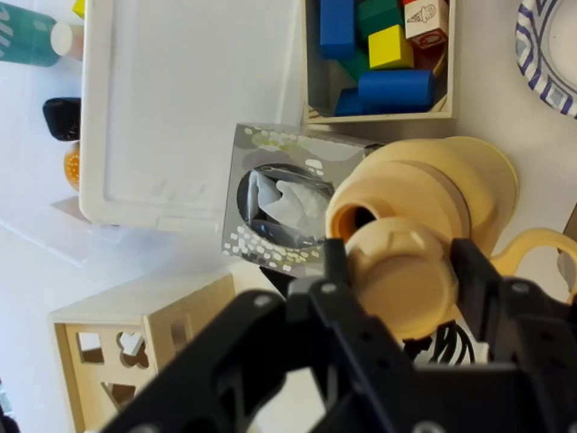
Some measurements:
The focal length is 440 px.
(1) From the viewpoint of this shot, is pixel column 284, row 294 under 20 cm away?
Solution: No.
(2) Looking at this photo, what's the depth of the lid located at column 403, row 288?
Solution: It's roughly 15.8 cm from the lens.
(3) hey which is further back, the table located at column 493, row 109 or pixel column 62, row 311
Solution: Pixel column 62, row 311 is the farther one.
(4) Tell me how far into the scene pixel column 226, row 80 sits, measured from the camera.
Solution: The depth is 45.5 cm.
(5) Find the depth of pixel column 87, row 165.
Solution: Depth: 44.6 cm.
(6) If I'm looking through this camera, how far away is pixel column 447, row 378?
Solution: Estimated at 9.1 cm.
